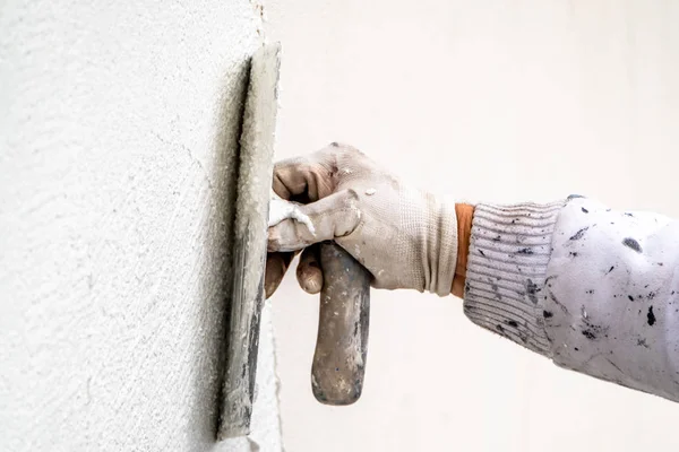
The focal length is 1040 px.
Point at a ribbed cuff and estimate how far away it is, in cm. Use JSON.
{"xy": [510, 270], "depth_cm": 71.3}
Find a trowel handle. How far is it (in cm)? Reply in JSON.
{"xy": [341, 328], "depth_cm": 68.2}
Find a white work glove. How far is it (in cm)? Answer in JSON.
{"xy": [359, 223], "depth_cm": 70.2}
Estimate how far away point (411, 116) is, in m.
0.97
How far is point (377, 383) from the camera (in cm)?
95.1
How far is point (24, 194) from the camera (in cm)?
43.4
